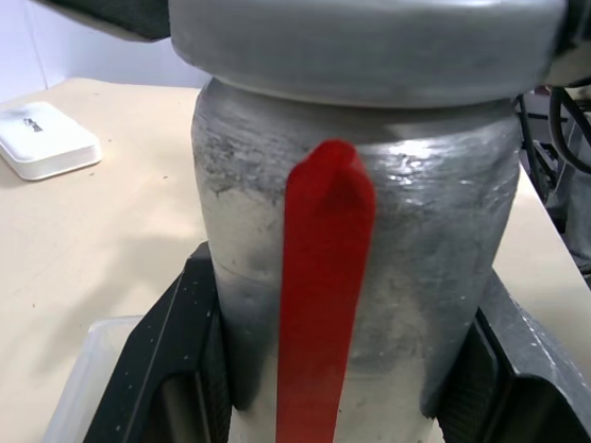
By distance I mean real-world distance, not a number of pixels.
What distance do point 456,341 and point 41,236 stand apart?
0.37 metres

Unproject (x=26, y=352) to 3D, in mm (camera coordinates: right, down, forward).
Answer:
(-162, 79, 249)

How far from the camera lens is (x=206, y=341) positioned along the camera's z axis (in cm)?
6.1

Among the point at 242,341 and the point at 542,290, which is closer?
the point at 242,341

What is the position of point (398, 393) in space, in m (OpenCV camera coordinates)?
(0.016, 0.026, 0.064)

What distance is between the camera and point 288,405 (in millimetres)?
65

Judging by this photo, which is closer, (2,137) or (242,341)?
(242,341)

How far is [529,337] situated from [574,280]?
11.68 inches

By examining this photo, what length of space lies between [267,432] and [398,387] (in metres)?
0.02

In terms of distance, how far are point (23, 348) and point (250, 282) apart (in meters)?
0.26

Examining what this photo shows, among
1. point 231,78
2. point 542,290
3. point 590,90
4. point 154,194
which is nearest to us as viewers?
point 231,78

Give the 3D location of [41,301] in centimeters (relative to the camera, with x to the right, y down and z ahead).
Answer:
(-17.5, 5.5, 28.7)

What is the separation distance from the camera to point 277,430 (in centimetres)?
6.9

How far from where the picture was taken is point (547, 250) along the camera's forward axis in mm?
335

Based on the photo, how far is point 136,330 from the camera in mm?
64

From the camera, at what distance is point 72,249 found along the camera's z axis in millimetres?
336

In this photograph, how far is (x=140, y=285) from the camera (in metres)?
0.30

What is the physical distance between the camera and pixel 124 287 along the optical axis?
297 millimetres

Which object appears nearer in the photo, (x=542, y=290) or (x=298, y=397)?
(x=298, y=397)

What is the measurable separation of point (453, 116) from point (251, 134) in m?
0.03

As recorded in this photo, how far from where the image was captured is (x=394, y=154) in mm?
53

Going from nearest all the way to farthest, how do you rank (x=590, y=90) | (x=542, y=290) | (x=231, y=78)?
(x=231, y=78), (x=590, y=90), (x=542, y=290)

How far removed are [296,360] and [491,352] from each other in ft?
0.09
